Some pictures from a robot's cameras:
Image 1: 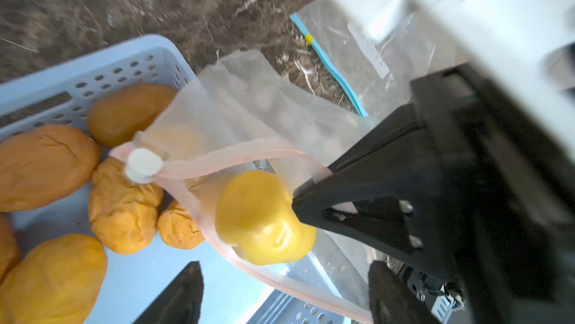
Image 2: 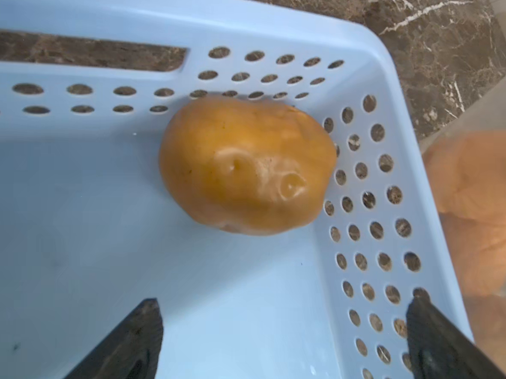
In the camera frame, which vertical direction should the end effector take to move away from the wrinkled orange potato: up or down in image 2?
down
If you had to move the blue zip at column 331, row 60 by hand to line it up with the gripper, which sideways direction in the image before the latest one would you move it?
left
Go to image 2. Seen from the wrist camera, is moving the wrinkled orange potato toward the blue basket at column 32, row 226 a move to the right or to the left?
left
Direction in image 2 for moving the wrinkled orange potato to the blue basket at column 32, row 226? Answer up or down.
down
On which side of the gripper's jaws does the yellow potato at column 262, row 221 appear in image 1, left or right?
left
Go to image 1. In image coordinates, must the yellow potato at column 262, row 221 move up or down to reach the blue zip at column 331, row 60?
up
